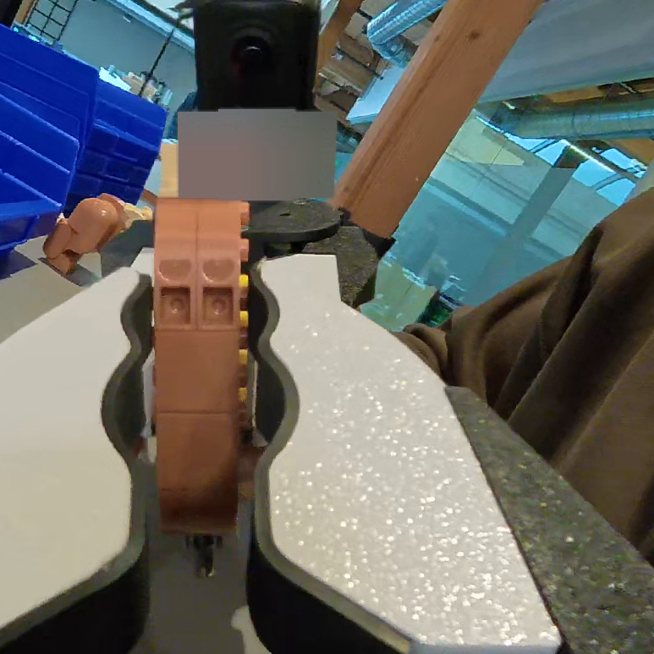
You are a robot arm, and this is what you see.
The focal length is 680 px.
* **the point at column 83, row 557 camera range:** 2.7 inches
* **deeper of the point at column 599, row 48 and the point at column 193, row 285:** the point at column 599, row 48
* **camera range to the point at column 9, row 73:** 26.8 inches
* **d(the point at column 599, row 48, the point at column 83, row 557):** 185.9 inches
